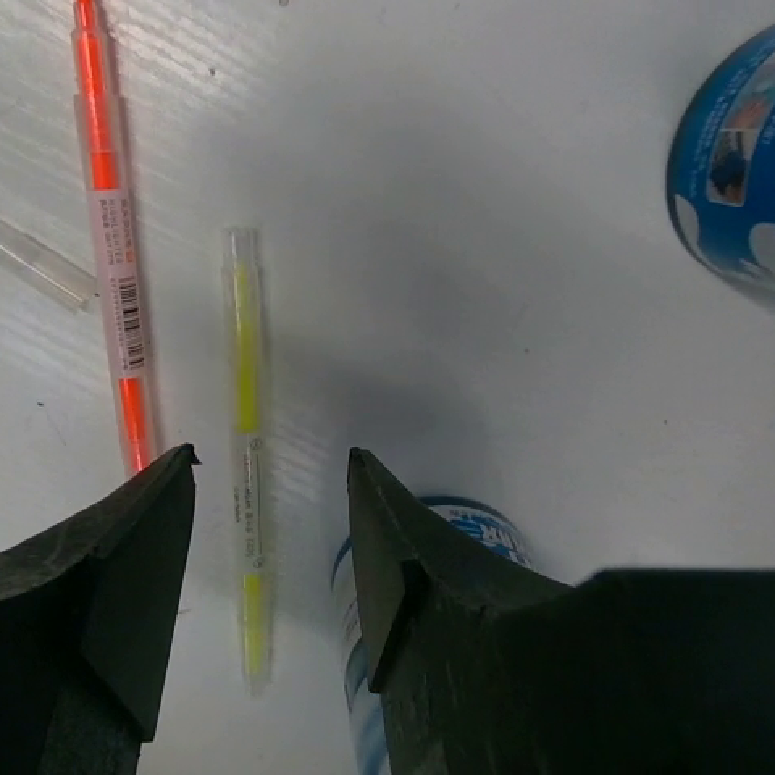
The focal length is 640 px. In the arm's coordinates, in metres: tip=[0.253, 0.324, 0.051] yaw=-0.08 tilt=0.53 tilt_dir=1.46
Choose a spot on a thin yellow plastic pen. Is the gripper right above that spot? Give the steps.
Thin yellow plastic pen: pixel (244, 388)
Going straight down, the gripper lands at: (271, 411)
Offset right in the image ≈ -0.007 m
Offset up in the image ≈ 0.007 m
Image right, in the arm's axes = (cos(yaw), sin(yaw)) = (cos(-0.08), sin(-0.08)) = (0.997, -0.080)
Image up, in the arm's axes = (-sin(yaw), cos(yaw)) = (0.080, 0.997)
Move = offset right × image right + offset up × image up = -0.007 × (0.997, -0.080) + 0.007 × (0.080, 0.997) = (-0.006, 0.008) m
Goal = tip + move = (0.253, 0.324) + (-0.006, 0.008) = (0.247, 0.332) m
Length of the move = √((-0.006)² + 0.008²) = 0.010 m
Lined up (within 0.02 m)? 0.010 < 0.02, so yes
